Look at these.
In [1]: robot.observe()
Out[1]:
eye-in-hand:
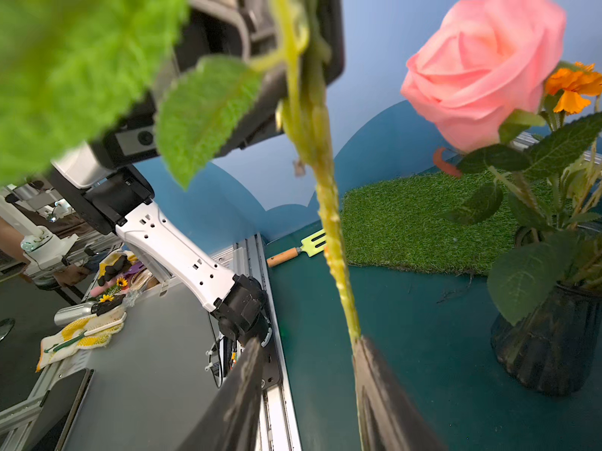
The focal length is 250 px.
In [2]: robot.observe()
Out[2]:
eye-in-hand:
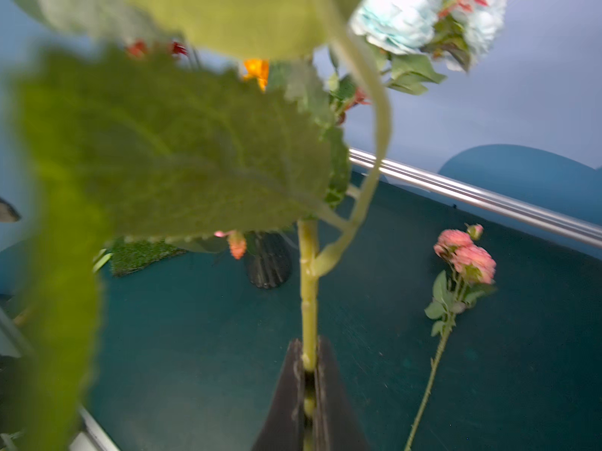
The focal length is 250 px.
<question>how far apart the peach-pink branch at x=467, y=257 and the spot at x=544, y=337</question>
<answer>around 0.181 m</answer>
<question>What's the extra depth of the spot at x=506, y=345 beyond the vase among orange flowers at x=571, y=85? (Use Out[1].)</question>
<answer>around 0.090 m</answer>
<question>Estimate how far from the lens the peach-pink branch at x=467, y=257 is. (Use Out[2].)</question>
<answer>around 0.529 m</answer>
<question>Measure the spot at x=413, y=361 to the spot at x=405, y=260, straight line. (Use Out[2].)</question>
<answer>around 0.201 m</answer>
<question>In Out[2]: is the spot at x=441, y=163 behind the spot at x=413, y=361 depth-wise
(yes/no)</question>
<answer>yes</answer>
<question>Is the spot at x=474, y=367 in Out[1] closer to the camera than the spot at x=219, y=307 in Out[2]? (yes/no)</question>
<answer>yes</answer>
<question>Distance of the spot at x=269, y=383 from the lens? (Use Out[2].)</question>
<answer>around 0.464 m</answer>
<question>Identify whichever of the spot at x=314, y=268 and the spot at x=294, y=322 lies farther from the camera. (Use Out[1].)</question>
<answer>the spot at x=314, y=268</answer>
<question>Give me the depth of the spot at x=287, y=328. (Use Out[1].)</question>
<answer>around 0.542 m</answer>
